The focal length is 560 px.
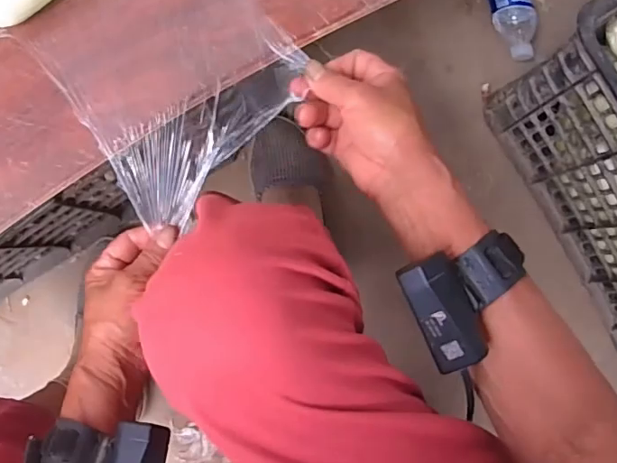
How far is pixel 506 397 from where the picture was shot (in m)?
0.327

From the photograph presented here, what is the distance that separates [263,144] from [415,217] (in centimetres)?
33.6

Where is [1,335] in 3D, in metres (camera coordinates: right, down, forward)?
(-0.412, 0.134, 0.656)

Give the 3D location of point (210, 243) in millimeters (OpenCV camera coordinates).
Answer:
(-44, 5, 245)

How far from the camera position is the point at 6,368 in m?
0.658

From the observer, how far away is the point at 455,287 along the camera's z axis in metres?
0.322

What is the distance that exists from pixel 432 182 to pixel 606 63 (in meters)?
0.238

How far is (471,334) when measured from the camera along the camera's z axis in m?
0.317

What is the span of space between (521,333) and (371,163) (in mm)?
146

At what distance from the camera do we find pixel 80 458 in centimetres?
31.8

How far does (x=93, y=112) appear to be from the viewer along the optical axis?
38.7 centimetres

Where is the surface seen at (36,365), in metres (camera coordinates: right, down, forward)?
(-0.363, 0.175, 0.664)

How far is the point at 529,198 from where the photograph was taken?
70.3 centimetres

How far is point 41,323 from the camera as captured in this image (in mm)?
663

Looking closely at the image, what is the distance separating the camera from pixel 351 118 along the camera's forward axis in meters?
0.360
